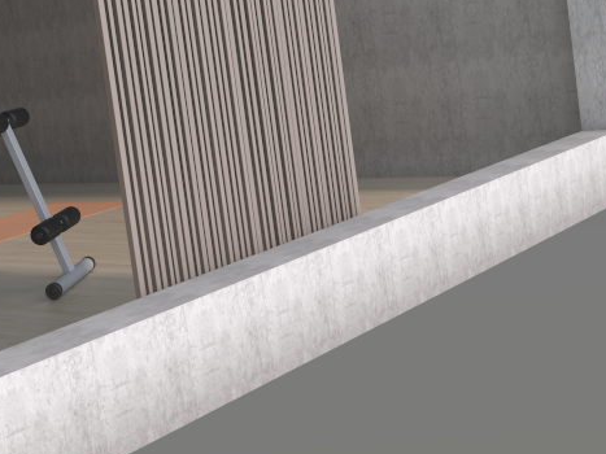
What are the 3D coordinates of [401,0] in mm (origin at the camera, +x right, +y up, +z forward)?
(536, 1226, 6237)

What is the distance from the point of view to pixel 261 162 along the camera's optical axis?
12.0 ft

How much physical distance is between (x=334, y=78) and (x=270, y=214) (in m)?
0.59

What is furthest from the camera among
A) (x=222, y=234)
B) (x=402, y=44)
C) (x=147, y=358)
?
(x=402, y=44)

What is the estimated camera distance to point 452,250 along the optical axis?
417 cm

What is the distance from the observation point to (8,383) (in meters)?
2.60

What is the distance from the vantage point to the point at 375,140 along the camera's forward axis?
258 inches

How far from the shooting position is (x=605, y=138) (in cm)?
521

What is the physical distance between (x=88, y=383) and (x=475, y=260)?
6.24 ft

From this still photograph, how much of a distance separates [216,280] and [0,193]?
519cm

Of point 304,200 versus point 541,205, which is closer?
point 304,200

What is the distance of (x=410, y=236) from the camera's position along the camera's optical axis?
13.0 feet

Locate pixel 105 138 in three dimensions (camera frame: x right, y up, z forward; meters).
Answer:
(-1.36, 0.61, 7.86)

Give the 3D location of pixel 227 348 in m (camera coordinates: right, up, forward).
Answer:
(-0.21, -0.33, 3.21)

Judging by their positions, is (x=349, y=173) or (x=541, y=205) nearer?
(x=349, y=173)

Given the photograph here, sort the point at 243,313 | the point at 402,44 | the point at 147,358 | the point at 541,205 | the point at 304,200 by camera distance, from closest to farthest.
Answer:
the point at 147,358
the point at 243,313
the point at 304,200
the point at 541,205
the point at 402,44

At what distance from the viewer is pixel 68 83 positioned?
7.97 m

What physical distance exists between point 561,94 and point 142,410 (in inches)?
139

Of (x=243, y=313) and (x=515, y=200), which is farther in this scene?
(x=515, y=200)

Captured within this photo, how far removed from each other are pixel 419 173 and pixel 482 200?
6.87 ft

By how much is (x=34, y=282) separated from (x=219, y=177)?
1710 mm

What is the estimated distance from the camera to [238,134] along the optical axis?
356cm

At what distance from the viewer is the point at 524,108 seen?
596cm
